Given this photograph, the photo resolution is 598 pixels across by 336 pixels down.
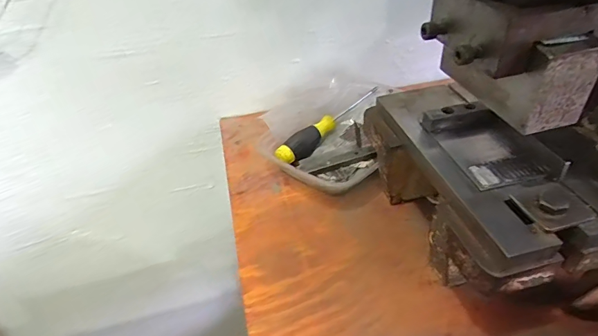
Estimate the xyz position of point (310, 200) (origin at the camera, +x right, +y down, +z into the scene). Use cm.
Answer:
(1.3, 3.7, 45.0)

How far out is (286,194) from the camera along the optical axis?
0.46 m

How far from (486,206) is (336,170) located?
193mm

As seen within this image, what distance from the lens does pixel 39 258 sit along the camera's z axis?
689 mm

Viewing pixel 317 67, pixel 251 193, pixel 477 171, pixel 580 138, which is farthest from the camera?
pixel 317 67

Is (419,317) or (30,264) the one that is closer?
(419,317)

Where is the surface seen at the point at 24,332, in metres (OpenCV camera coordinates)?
(-0.544, 0.326, 0.791)

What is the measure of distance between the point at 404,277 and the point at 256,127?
12.21 inches

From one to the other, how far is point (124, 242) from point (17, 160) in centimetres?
23.6

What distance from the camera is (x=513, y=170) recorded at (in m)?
0.31

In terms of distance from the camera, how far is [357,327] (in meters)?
0.33

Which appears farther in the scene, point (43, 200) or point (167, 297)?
point (167, 297)

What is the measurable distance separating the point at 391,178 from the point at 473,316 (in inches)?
5.75

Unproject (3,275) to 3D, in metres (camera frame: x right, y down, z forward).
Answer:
(-0.513, 0.187, 0.691)

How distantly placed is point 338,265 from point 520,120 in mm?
200

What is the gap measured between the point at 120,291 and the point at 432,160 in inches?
28.45

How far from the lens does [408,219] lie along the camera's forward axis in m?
0.42

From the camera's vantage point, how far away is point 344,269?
375mm

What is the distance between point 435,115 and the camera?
0.35 m

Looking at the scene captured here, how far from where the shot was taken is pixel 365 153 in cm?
46.8

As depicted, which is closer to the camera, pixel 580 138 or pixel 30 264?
pixel 580 138

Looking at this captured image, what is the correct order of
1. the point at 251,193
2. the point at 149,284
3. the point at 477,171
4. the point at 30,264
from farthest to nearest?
the point at 149,284
the point at 30,264
the point at 251,193
the point at 477,171

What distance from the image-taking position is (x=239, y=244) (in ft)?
1.35
